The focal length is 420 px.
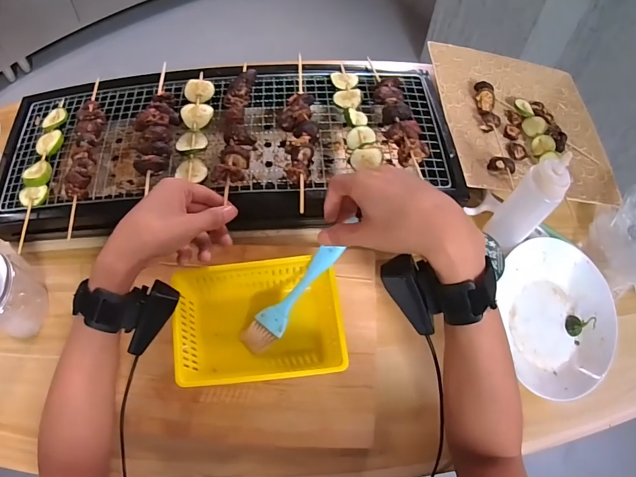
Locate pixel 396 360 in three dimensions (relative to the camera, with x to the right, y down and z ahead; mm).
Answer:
(87, 129, 428)

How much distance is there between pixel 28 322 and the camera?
1.388 ft

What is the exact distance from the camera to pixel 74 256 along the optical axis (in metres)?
0.468

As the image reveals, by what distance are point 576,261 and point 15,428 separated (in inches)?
29.15

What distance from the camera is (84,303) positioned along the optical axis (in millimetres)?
300

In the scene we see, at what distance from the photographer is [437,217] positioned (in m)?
0.289

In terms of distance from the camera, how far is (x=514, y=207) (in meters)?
0.426

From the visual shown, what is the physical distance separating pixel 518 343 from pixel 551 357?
2.19 inches

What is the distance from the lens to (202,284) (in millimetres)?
429

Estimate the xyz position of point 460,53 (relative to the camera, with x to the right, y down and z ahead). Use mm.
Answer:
(249, -314, 630)

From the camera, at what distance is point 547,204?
1.306 ft

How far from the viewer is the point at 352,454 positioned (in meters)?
0.392

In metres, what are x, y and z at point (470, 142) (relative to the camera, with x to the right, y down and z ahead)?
(0.216, -0.136, 0.547)

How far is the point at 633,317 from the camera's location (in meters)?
0.473

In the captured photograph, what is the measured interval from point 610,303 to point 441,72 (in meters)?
0.417
